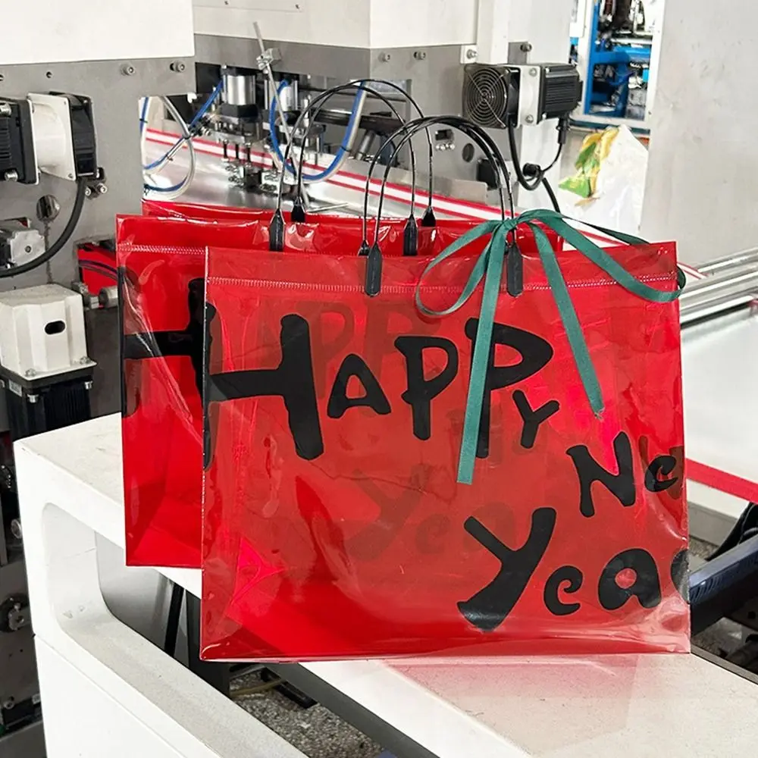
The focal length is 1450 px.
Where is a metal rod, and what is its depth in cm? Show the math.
Pixel: (270, 80)
Edges: (254, 23), (289, 139)
Apparent size = √((289 - 254)² + (139 - 23)²) = 121 px
Real size ≈ 16.1 cm
Distance = focal length · real size / apparent size = 1450 · 16.1 / 121 = 192.9 cm
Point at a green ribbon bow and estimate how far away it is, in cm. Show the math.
Pixel: (559, 292)
Edges: (459, 480), (589, 226)
Apparent size = √((589 - 459)² + (480 - 226)²) = 285 px
Real size ≈ 19.1 cm
Distance = focal length · real size / apparent size = 1450 · 19.1 / 285 = 97.2 cm
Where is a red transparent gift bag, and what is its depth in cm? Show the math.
Pixel: (399, 441)
Edges: (205, 464), (679, 449)
Apparent size = √((679 - 205)² + (464 - 449)²) = 474 px
Real size ≈ 32.0 cm
Distance = focal length · real size / apparent size = 1450 · 32.0 / 474 = 97.9 cm
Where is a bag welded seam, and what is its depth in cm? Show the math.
Pixel: (427, 289)
Edges: (208, 281), (674, 281)
Apparent size = 674 - 208 = 466 px
Real size ≈ 31.2 cm
Distance = focal length · real size / apparent size = 1450 · 31.2 / 466 = 97.1 cm
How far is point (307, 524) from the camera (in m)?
0.980
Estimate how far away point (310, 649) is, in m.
0.984
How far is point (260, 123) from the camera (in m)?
2.052
